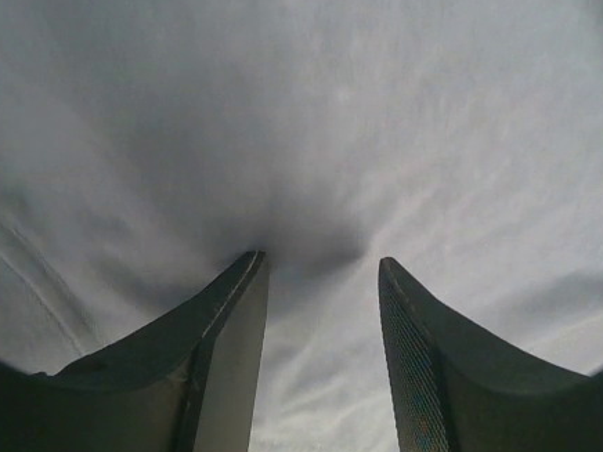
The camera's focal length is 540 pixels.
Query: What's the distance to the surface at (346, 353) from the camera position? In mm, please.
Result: 200 mm or so.
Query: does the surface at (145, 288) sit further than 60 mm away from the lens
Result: Yes
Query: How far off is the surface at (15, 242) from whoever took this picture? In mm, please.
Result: I'd say 128 mm.
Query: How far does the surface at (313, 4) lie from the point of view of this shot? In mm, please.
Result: Somewhere near 111 mm.
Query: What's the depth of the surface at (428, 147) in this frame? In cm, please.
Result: Looks like 14.6 cm.
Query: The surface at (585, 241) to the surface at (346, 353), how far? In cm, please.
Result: That's roughly 10.0 cm.
